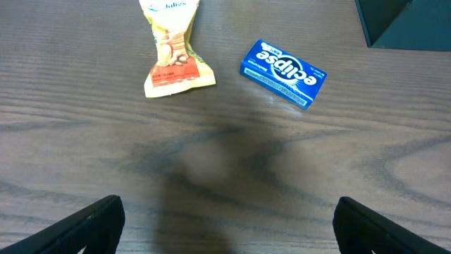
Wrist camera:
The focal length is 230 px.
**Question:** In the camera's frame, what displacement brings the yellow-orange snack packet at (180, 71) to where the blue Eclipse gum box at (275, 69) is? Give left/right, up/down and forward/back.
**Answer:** right by 88 mm, up by 3 mm, forward by 5 mm

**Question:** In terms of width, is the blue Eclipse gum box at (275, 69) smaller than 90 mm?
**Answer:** yes

